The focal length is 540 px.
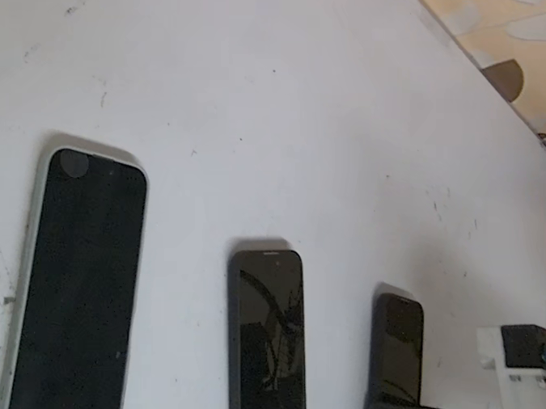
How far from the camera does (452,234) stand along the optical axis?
26.74 inches

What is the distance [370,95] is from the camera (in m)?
0.572

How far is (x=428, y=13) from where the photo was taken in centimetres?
68.2

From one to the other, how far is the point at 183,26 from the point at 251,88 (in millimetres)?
78

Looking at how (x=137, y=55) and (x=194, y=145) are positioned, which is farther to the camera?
(x=194, y=145)

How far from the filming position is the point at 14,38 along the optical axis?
11.34 inches

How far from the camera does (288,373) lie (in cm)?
43.6

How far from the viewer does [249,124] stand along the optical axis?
0.434 meters

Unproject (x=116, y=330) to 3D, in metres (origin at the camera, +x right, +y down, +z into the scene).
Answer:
(-0.096, 0.069, 0.323)

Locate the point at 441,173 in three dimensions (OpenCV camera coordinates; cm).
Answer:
(18.6, -3.9, 67.1)

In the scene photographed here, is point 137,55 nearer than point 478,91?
Yes

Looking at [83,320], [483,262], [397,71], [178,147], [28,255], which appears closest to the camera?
[28,255]

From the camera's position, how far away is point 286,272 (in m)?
0.442

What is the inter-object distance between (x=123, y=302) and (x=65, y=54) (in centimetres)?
14.8

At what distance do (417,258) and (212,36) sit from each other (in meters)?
0.330

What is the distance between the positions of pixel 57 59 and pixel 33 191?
0.079 metres

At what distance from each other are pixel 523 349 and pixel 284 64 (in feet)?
0.926

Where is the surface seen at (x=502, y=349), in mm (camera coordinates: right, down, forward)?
(173, 102, 481)

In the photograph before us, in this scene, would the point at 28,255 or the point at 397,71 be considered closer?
the point at 28,255

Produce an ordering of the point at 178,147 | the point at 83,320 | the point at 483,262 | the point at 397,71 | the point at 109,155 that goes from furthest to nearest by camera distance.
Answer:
the point at 483,262, the point at 397,71, the point at 178,147, the point at 109,155, the point at 83,320

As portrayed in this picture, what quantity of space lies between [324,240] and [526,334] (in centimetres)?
16.4

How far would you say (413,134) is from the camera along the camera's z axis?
63.2cm

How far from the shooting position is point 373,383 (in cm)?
52.9
